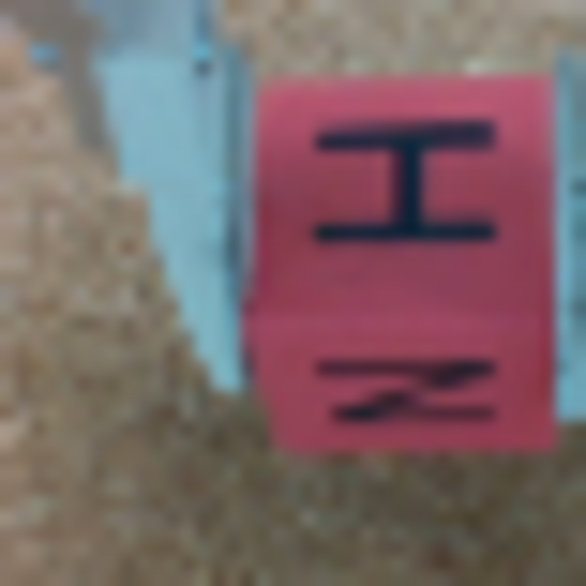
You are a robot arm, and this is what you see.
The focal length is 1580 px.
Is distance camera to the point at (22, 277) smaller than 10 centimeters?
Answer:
No
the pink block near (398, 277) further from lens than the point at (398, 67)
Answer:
No
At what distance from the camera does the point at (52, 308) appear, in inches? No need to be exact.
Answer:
That's 10 inches.
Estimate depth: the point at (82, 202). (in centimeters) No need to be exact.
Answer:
Depth: 25 centimeters.
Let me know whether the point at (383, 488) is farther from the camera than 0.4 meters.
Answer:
No
